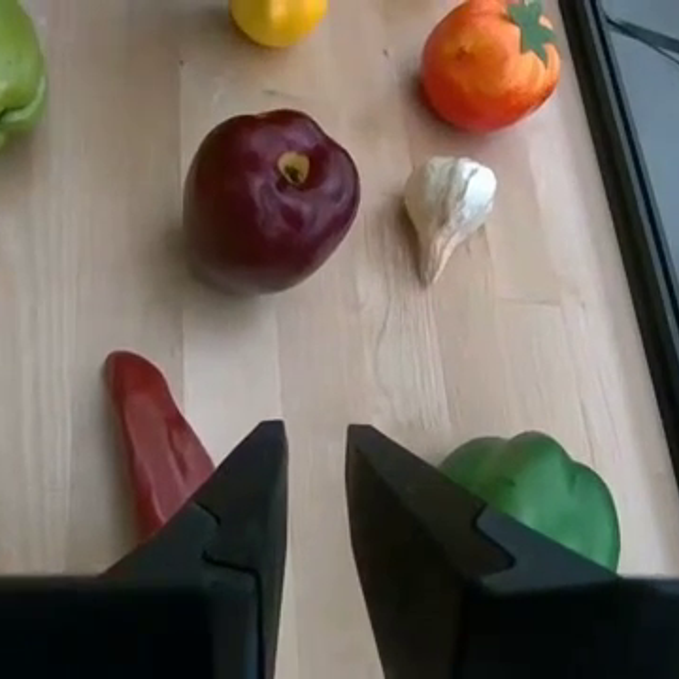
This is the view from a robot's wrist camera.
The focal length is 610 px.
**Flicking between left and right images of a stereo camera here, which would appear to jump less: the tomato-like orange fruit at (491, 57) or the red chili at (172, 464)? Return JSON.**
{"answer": "the tomato-like orange fruit"}

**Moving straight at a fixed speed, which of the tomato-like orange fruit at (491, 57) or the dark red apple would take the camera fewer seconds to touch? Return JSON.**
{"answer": "the dark red apple"}

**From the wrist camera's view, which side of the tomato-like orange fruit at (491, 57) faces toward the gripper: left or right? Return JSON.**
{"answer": "left"}

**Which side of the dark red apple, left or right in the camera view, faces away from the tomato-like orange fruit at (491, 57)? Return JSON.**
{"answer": "left"}

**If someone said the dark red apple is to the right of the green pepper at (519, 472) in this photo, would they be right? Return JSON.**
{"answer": "no"}

